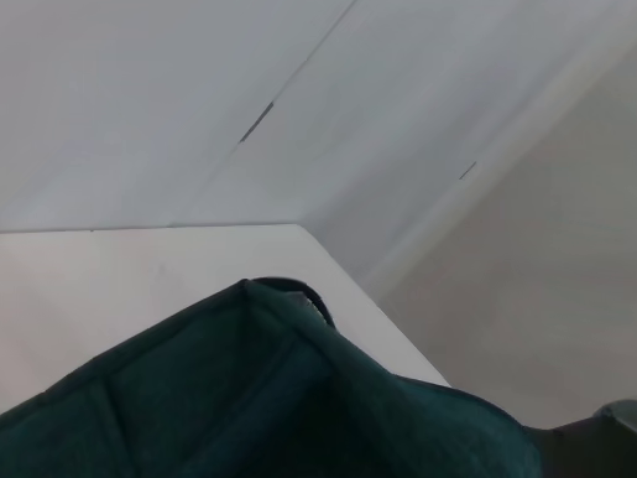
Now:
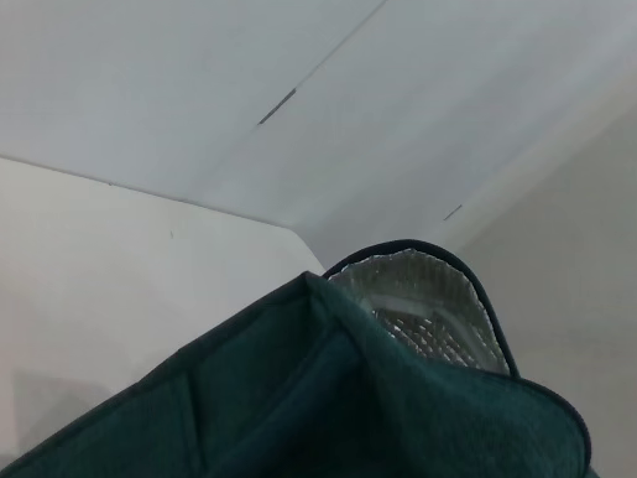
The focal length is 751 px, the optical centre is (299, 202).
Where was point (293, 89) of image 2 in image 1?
[270, 103]
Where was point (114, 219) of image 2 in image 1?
[96, 270]
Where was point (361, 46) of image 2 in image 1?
[337, 48]
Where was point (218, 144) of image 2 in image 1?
[198, 169]
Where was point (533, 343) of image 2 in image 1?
[564, 288]
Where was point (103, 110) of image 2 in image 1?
[65, 168]
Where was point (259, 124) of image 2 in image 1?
[239, 142]
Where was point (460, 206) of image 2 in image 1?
[474, 163]
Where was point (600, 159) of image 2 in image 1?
[618, 92]
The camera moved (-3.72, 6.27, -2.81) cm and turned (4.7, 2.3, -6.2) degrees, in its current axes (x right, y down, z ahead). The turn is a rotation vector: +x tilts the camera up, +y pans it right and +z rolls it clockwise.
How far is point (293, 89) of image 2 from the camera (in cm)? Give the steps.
Same point in image 1: (270, 103)
Lens distortion: small
With the camera's turn undone = (270, 103) rotated by (-4.7, -2.3, 6.2) degrees = (248, 161)
Shift in y = 161 - 89 = 72 px
Pixels from centre = 161 - 202 = -41 px
Depth = (focal length · move down - pixels from centre · move ahead) / shift = (751 · 6.27 - (-41) · (-2.81)) / 72 = (4708.77 - 115.21) / 72 = 4593.56 / 72 = 63.8 cm
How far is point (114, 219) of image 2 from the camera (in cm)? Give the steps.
Same point in image 1: (96, 270)
Lens distortion: small
With the camera's turn undone = (96, 270) rotated by (-4.7, -2.3, 6.2) degrees = (51, 309)
Shift in y = 309 - 219 = 90 px
Pixels from centre = 309 - 202 = 107 px
Depth = (focal length · move down - pixels from centre · move ahead) / shift = (751 · 6.27 - 107 · (-2.81)) / 90 = (4708.77 - (-300.67)) / 90 = 5009.44 / 90 = 55.7 cm
